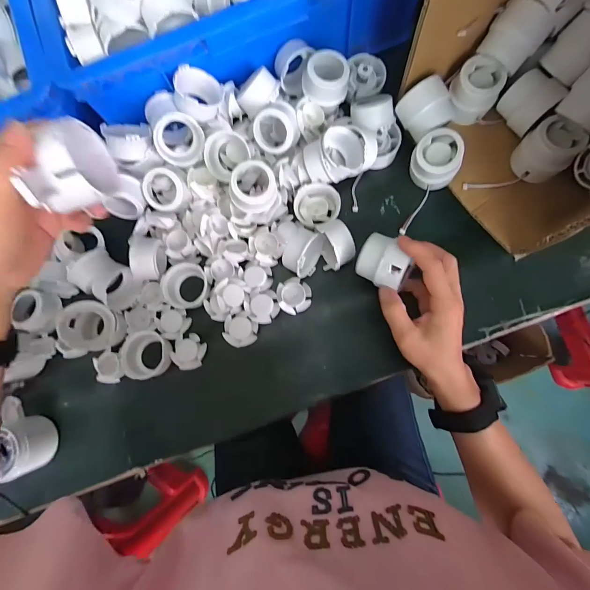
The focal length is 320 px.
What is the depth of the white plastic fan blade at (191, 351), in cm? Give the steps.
Opposite edges: (189, 333), (189, 370)
Real size ≈ 4.4 cm
Apparent size = 370 − 333 = 37 px
Distance from the camera = focal length × real size / apparent size = 320 × 4.4 / 37 = 38.1 cm
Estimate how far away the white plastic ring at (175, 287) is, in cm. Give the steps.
Opposite edges: (160, 286), (208, 286)
Real size ≈ 6.0 cm
Apparent size = 208 − 160 = 48 px
Distance from the camera = focal length × real size / apparent size = 320 × 6.0 / 48 = 40.0 cm
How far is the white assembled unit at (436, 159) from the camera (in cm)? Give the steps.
Opposite edges: (438, 128), (438, 190)
Real size ≈ 7.1 cm
Apparent size = 190 − 128 = 62 px
Distance from the camera = focal length × real size / apparent size = 320 × 7.1 / 62 = 36.6 cm
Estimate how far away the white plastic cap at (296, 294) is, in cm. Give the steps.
Opposite edges: (293, 277), (293, 315)
Real size ≈ 4.6 cm
Apparent size = 315 − 277 = 38 px
Distance from the camera = focal length × real size / apparent size = 320 × 4.6 / 38 = 38.7 cm
